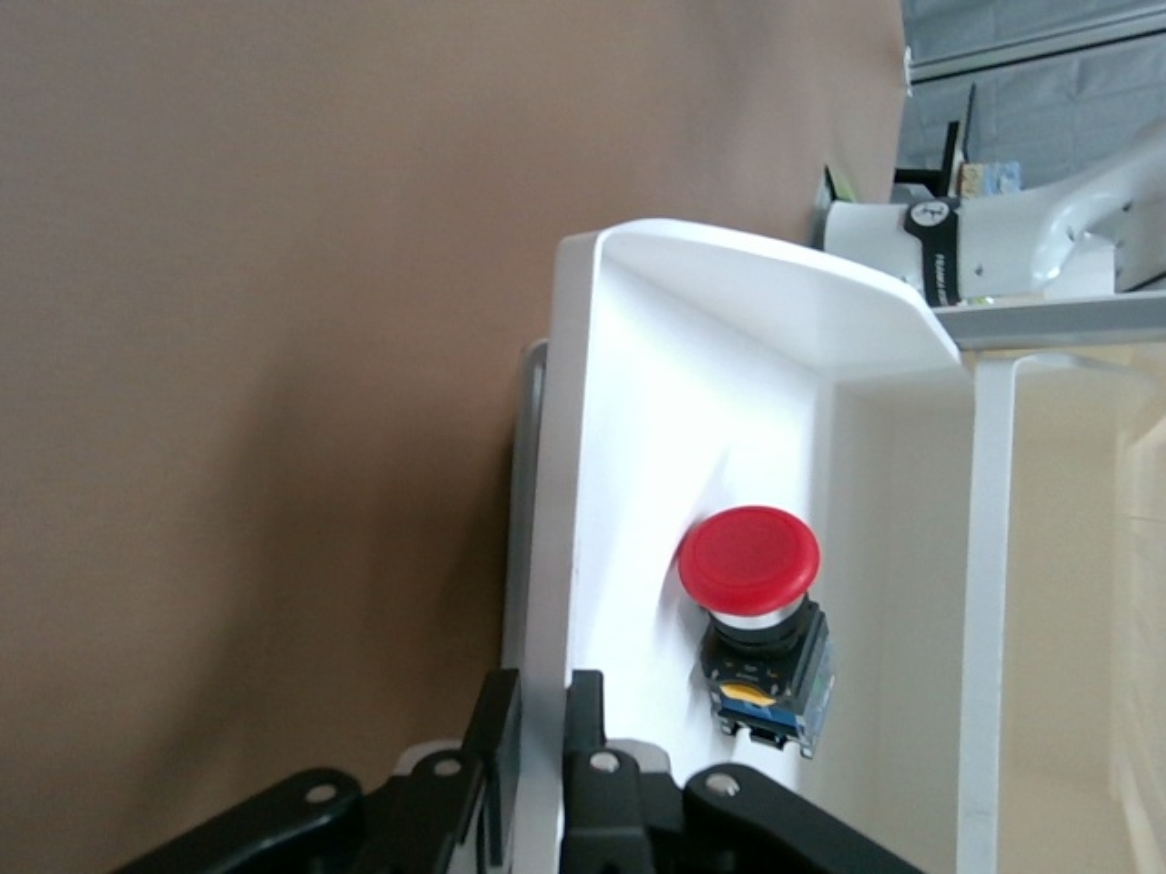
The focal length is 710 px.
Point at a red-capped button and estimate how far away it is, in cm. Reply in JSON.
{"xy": [751, 559], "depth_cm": 22.4}
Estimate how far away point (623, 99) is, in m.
0.452
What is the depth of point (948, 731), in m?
0.289
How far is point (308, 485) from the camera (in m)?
0.270
